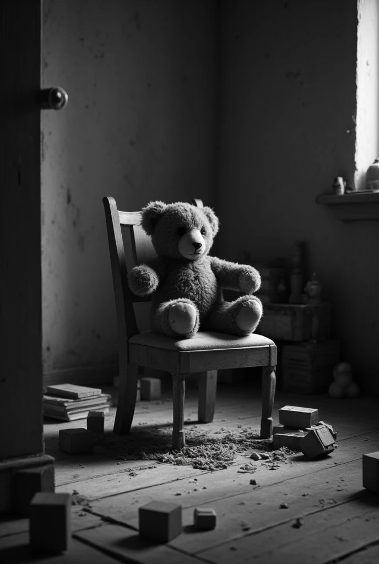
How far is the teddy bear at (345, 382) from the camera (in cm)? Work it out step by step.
Edges: (343, 362), (343, 397)
Physical size ≈ 18.2 cm
Size in the image = 397 - 362 = 35 px
Focal length ≈ 680 px
Distance = focal length * physical size / size in the image = 680 * 18.2 / 35 = 353.6 cm
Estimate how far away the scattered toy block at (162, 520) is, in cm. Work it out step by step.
Edges: (138, 522), (182, 522)
Physical size ≈ 10.5 cm
Size in the image = 182 - 138 = 44 px
Distance = focal length * physical size / size in the image = 680 * 10.5 / 44 = 162.3 cm
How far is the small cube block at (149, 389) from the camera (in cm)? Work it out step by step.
Edges: (150, 377), (150, 401)
Physical size ≈ 12.1 cm
Size in the image = 401 - 377 = 24 px
Distance = focal length * physical size / size in the image = 680 * 12.1 / 24 = 342.8 cm
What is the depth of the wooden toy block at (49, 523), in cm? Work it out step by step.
Edges: (50, 492), (48, 555)
Physical size ≈ 14.3 cm
Size in the image = sqrt((50 - 48)^2 + (555 - 492)^2) = 63 px
Distance = focal length * physical size / size in the image = 680 * 14.3 / 63 = 154.3 cm
